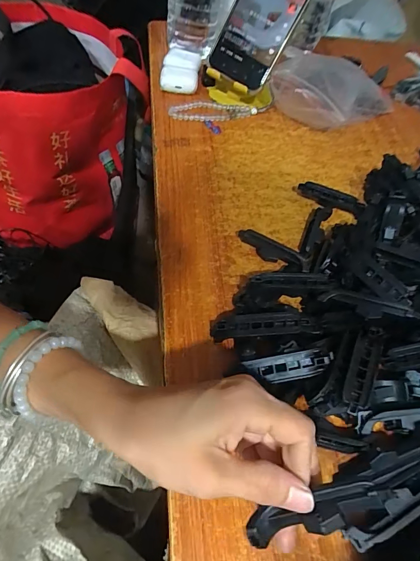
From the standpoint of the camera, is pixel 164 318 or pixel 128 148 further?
pixel 128 148

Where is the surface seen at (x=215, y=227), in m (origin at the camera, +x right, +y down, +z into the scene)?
(0.006, -0.054, 0.365)

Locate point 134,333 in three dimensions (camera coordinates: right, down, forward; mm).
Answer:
(-76, 54, 359)

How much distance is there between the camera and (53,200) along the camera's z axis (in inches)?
23.80

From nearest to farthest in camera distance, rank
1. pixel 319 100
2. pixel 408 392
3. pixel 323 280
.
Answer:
1. pixel 408 392
2. pixel 323 280
3. pixel 319 100

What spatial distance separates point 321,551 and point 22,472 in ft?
0.81

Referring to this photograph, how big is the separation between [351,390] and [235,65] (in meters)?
0.41

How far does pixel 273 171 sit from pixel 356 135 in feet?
0.53

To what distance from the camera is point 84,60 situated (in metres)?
0.60

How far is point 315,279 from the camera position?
29.9 centimetres

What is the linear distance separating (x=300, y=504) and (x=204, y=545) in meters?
0.08

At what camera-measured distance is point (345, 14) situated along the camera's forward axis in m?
1.18

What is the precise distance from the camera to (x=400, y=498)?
22.6cm

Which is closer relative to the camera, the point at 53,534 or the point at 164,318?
the point at 164,318

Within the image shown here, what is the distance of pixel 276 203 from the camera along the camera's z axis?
0.40 meters

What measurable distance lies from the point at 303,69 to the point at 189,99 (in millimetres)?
156

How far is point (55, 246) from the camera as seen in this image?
2.231 feet

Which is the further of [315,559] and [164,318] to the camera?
[164,318]

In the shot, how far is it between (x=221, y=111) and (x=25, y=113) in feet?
0.84

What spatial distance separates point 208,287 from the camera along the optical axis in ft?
1.06

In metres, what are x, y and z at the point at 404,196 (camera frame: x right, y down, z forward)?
(0.186, -0.080, 0.343)

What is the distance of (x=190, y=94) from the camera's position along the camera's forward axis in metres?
0.49

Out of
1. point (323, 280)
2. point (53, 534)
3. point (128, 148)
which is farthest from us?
point (128, 148)
